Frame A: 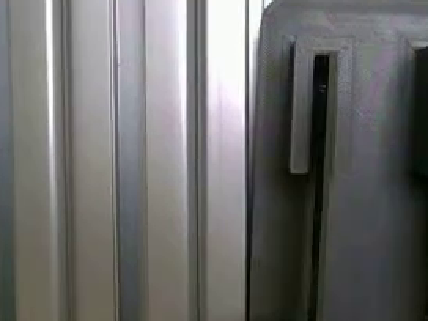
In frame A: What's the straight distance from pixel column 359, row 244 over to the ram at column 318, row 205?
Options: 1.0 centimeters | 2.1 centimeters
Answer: 2.1 centimeters
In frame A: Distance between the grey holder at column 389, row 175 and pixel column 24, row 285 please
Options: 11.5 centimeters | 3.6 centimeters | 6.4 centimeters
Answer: 11.5 centimeters
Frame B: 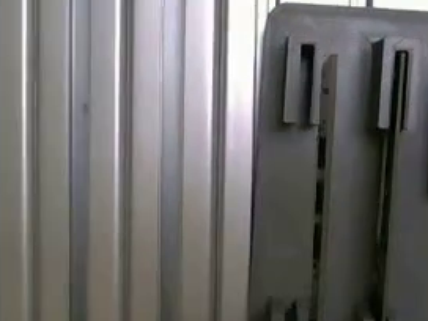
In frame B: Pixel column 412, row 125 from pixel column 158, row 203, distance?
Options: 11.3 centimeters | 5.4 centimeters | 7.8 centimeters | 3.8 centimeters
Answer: 11.3 centimeters
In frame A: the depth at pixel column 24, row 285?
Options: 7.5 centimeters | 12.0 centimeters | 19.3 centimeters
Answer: 19.3 centimeters
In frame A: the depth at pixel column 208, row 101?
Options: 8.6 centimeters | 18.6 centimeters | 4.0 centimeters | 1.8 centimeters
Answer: 18.6 centimeters
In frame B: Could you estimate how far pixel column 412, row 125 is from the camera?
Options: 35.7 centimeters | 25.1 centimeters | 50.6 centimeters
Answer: 25.1 centimeters
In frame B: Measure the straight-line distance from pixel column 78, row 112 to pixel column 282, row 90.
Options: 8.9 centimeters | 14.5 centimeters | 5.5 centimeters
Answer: 8.9 centimeters
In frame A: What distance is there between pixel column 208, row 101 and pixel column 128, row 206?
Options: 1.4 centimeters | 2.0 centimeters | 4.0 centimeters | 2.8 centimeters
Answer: 4.0 centimeters
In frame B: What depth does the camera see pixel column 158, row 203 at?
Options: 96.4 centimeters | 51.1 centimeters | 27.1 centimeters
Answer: 27.1 centimeters
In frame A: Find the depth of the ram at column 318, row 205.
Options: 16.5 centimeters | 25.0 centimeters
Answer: 16.5 centimeters
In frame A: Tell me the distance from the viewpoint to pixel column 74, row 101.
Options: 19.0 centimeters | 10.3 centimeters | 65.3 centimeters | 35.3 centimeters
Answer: 19.0 centimeters
